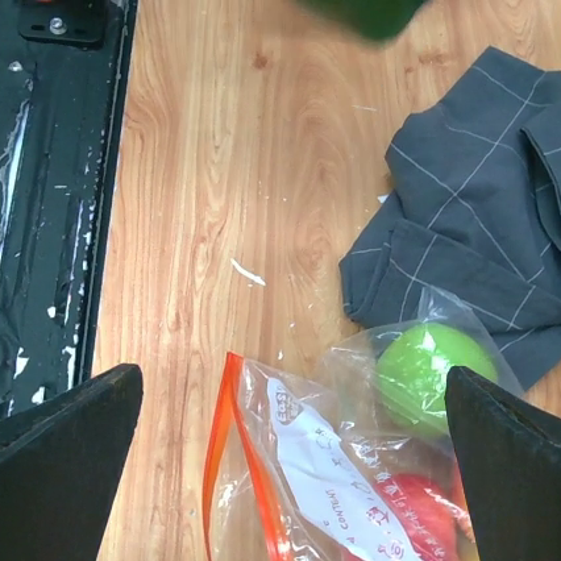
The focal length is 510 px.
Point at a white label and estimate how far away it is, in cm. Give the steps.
Location: (336, 499)
Endpoints: (300, 510), (357, 469)
Size in pixels = √((357 − 300)² + (510 − 469)²) = 70 px
Actual size ≈ 3.8 cm
Depth = focal length × actual size / size in pixels = 510 × 3.8 / 70 = 27.7 cm
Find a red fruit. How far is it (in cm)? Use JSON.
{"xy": [420, 506], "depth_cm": 28.8}
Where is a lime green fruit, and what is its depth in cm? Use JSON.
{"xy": [412, 369], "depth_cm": 32.7}
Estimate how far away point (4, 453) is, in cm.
8.5
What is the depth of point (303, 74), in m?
0.472
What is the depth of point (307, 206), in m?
0.432
